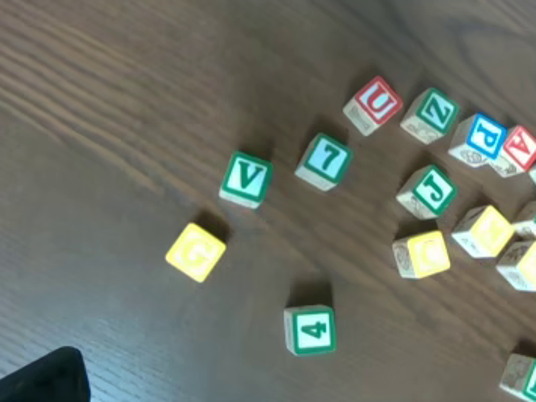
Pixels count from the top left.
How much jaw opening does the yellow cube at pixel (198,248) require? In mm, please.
30
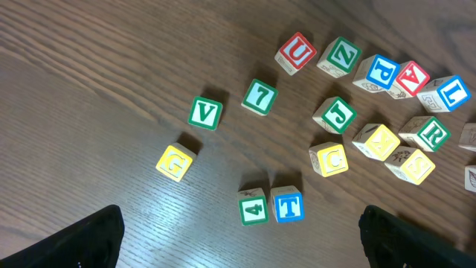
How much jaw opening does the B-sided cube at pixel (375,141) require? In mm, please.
40
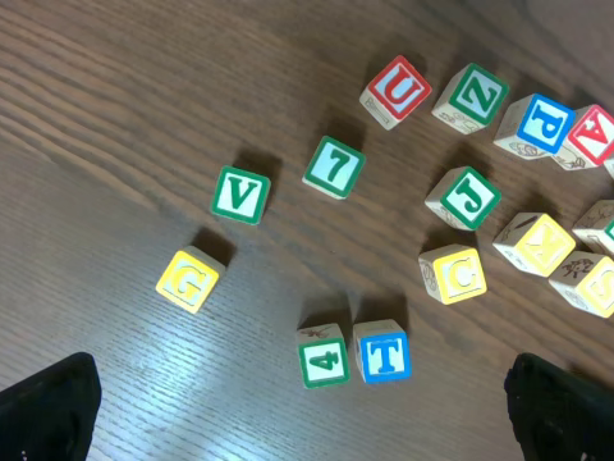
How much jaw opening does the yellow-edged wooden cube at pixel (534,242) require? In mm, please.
40
